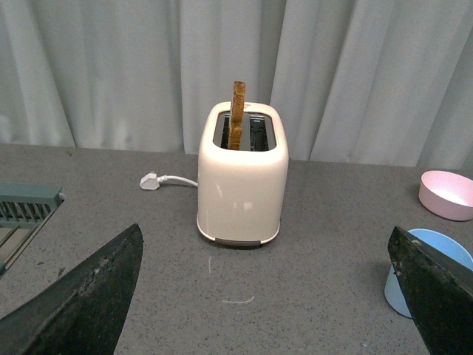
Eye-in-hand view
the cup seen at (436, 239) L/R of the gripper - right
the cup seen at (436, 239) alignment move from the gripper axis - right by 26.1 cm, down by 19.9 cm
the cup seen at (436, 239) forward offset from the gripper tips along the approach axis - 22.4 cm
